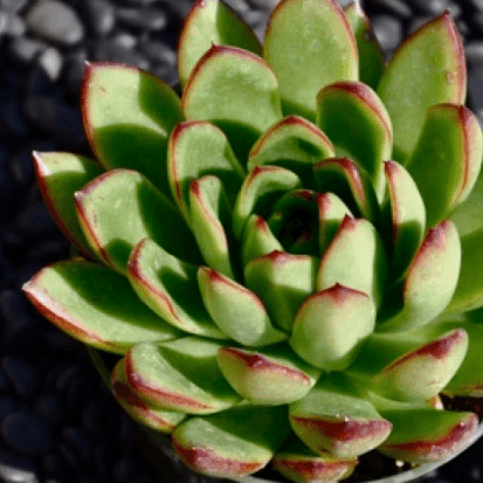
Q1. I'd like the distance from the camera to the thick fleshy leaf seen at x=95, y=306. I need it in inches. A rough figure will do.
A1. 13 in

